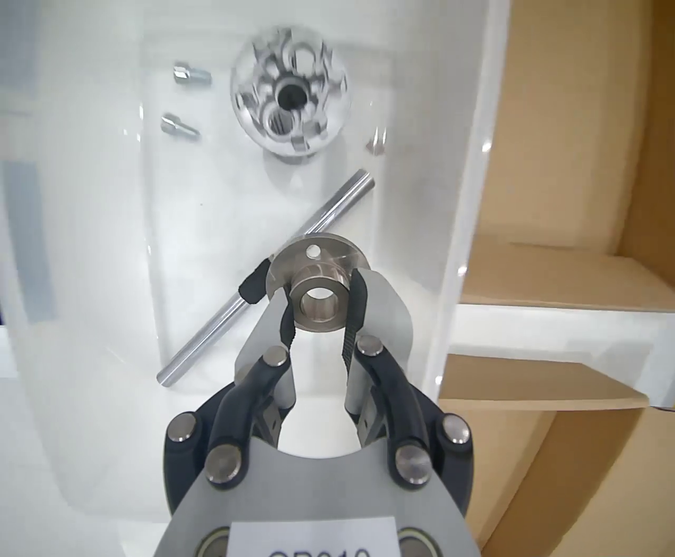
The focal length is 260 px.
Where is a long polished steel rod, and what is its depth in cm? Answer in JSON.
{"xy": [362, 182], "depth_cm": 19.5}
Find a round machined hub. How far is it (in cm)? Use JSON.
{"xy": [317, 266], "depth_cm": 11.9}
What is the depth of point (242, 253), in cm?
21.0
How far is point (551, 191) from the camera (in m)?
0.209
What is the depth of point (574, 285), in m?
0.158
